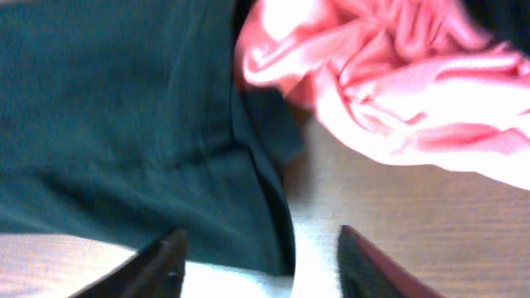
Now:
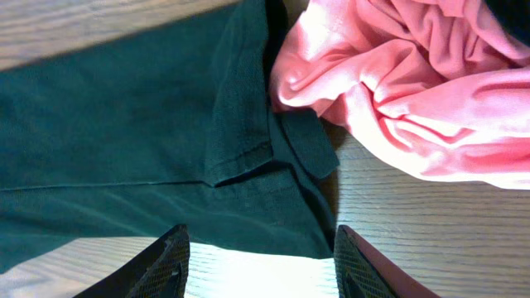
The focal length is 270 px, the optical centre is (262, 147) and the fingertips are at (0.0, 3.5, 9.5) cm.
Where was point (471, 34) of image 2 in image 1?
[436, 18]
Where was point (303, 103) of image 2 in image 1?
[268, 81]
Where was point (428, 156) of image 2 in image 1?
[388, 139]
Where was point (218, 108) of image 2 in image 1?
[176, 79]
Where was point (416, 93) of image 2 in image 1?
[381, 75]
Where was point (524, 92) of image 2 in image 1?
[482, 77]
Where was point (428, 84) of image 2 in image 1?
[393, 66]
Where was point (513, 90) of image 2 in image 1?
[472, 75]
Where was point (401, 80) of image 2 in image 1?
[367, 61]
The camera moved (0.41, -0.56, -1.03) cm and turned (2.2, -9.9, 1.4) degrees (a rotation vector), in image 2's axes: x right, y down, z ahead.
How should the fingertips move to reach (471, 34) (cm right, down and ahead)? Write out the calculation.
In image 1: (436, 18)
Lens distortion: small
With the camera's turn undone = (436, 18) rotated by (-2.2, 9.9, -1.4) degrees = (503, 8)
Shift in x = 503 - 471 = 32 px
Pixels from centre = 503 - 262 = 241 px
Depth = (focal length * move right - pixels from centre * move ahead) / shift = (270 * 0.41 - 241 * (-1.03)) / 32 = (110.7 - (-248.23)) / 32 = 358.93 / 32 = 11.2 cm
Right of the camera ≈ 8.8 cm
Down from the camera ≈ -4.8 cm
Offset = (right, down, depth) - fingertips = (8.8, -4.8, 11.2) - (0.0, 3.5, 9.5) = (8.8, -8.3, 1.7) cm
Between the fingers? no
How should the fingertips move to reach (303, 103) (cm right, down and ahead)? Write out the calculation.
In image 1: (268, 81)
Lens distortion: small
With the camera's turn undone = (268, 81) rotated by (-2.2, 9.9, -1.4) degrees = (314, 90)
Shift in y = 90 - 103 = -13 px
Pixels from centre = 90 - 147 = -57 px
Depth = (focal length * move down - pixels from centre * move ahead) / shift = (270 * (-0.56) - (-57) * (-1.03)) / (-13) = (-151.2 - 58.71) / (-13) = -209.91 / (-13) = 16.1 cm
Right of the camera = (x - centre x) * depth / focal length = (303 - 262) * 16.1 / 270 = 2.4 cm
Down from the camera = (y - centre y) * depth / focal length = (103 - 147) * 16.1 / 270 = -2.6 cm
Offset = (right, down, depth) - fingertips = (2.4, -2.6, 16.1) - (0.0, 3.5, 9.5) = (2.4, -6.1, 6.6) cm
Between the fingers? no
